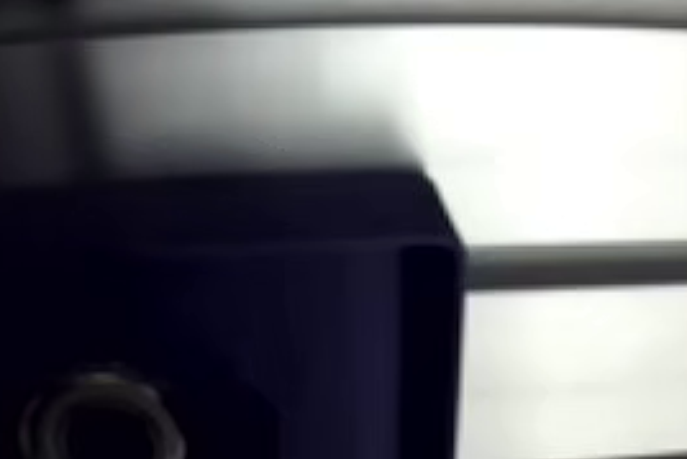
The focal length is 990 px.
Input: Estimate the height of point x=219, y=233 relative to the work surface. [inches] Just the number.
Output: 0.8
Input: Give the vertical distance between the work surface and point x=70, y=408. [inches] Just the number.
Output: 0.7
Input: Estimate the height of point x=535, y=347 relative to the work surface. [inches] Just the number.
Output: 0.0
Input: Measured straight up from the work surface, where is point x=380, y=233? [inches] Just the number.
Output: 1.0
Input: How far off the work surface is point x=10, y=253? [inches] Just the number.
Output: 0.6
